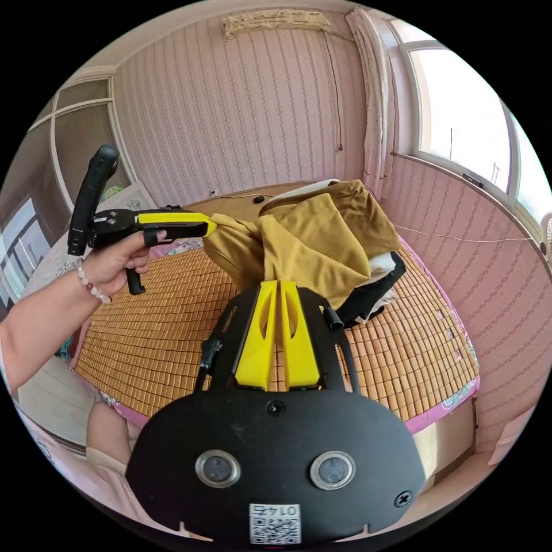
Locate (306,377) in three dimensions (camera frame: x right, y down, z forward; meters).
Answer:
(0.012, 0.039, 0.058)

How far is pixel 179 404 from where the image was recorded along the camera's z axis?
0.136 feet

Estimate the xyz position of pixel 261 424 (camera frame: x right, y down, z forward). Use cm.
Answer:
(-0.5, 4.5, 3.9)

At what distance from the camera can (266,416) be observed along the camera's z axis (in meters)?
0.04

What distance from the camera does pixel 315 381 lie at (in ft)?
0.19

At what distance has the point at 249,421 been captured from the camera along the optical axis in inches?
1.56

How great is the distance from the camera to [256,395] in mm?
48

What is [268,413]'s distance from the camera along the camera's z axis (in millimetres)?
42

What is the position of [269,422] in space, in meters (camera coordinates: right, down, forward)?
(-0.002, 0.045, 0.039)

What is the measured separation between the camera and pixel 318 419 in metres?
0.04

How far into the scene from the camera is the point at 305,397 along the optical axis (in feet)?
0.15

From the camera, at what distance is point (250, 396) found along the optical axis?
4.7 centimetres
